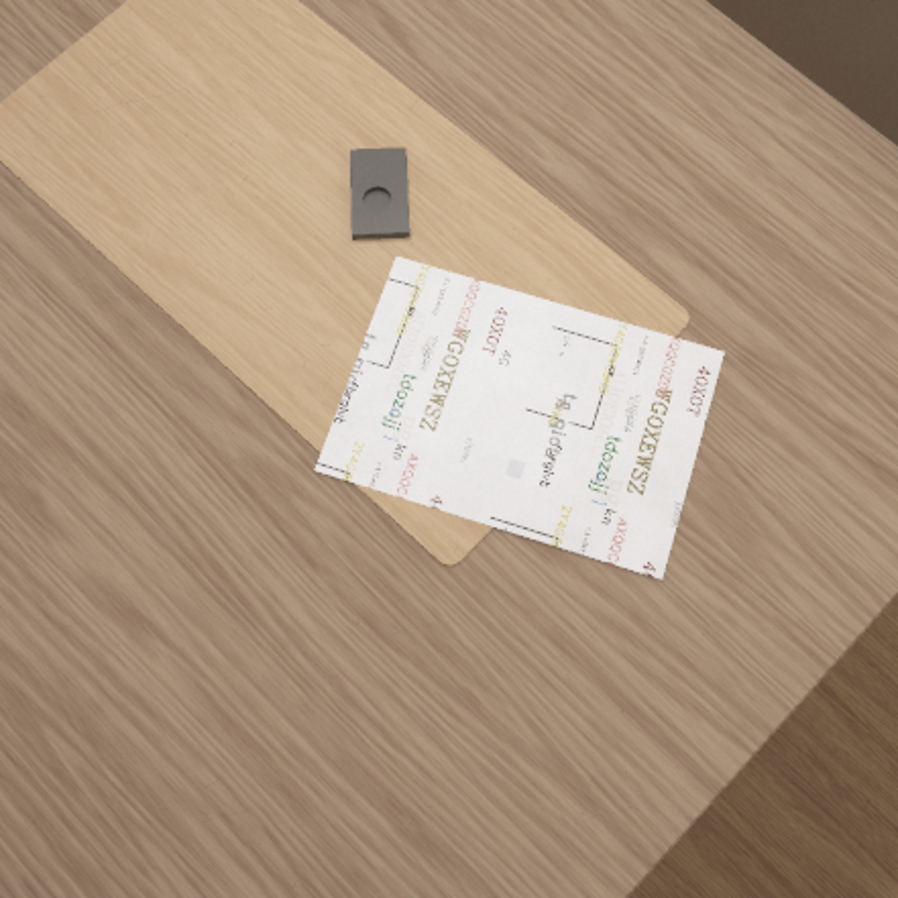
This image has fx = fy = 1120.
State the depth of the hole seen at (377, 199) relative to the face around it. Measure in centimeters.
around 0.6 cm
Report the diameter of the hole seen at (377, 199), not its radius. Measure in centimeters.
around 2.6 cm
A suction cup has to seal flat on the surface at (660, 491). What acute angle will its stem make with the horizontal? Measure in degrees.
around 90 deg
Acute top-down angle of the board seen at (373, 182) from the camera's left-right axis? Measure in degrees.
around 87 deg
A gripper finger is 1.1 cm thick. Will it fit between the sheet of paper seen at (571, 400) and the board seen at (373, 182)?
yes
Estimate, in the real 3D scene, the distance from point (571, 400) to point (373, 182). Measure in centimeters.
around 26.8 cm
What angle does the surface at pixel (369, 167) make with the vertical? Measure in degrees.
around 90 deg
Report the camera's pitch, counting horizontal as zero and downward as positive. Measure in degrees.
around 70 deg
